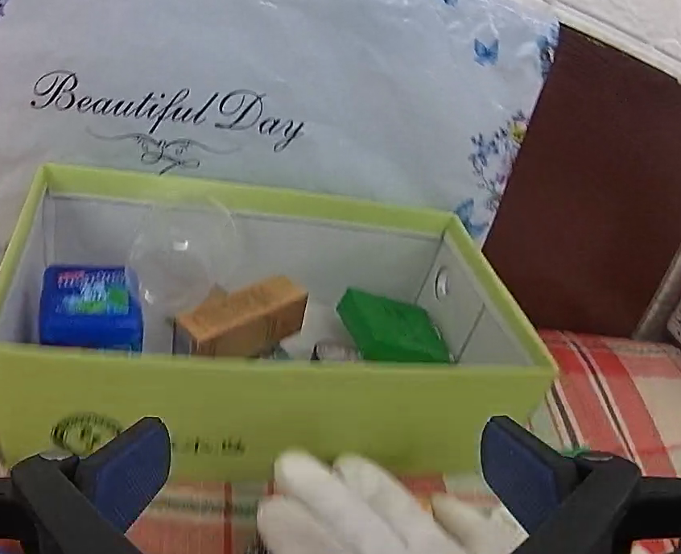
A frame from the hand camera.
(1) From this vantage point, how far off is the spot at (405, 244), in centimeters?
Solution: 41.5
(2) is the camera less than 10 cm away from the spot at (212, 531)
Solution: No.
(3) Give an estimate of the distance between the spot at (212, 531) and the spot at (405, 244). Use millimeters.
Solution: 235
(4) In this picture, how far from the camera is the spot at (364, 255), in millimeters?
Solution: 412
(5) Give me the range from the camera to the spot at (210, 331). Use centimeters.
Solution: 30.0
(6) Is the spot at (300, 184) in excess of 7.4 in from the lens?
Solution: Yes.
